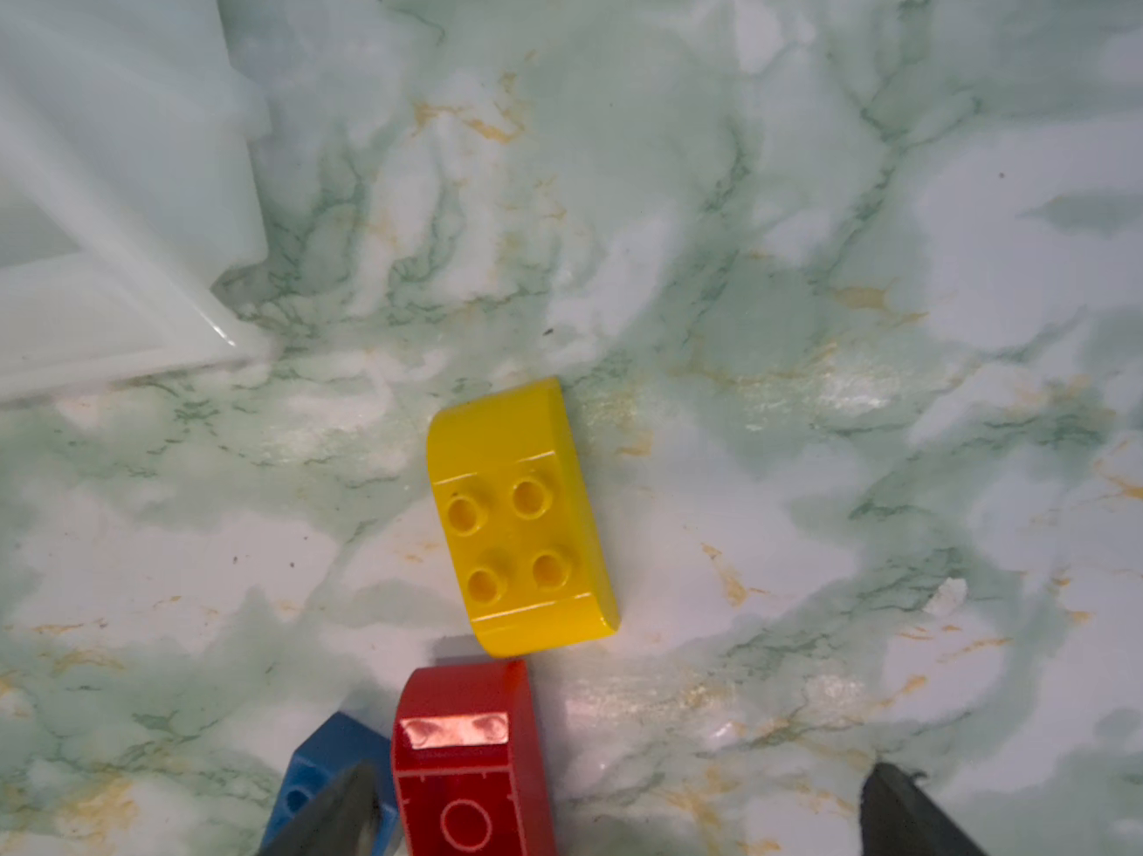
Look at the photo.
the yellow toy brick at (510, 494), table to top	23mm
